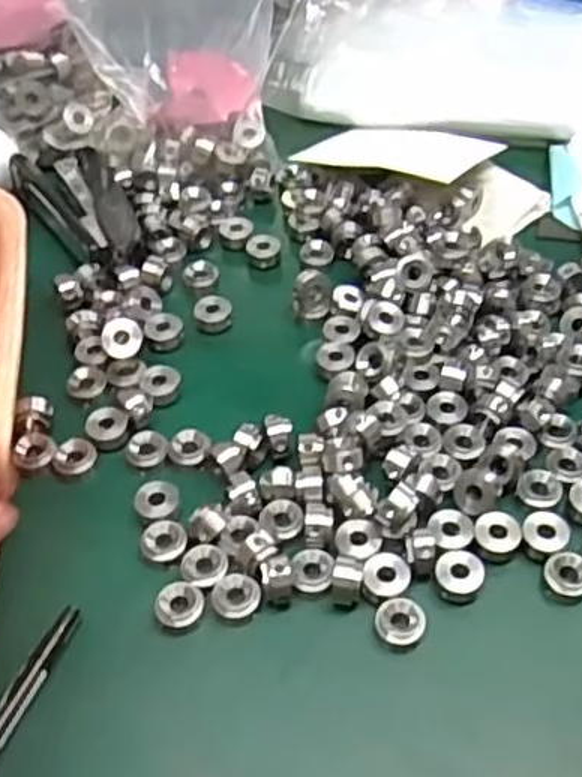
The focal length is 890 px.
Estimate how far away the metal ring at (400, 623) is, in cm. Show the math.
Endpoints: (373, 622), (427, 622)
Actual size ≈ 2.1 cm
Size in the image = 427 - 373 = 54 px
Depth = focal length × actual size / size in the image = 890 × 2.1 / 54 = 34.6 cm
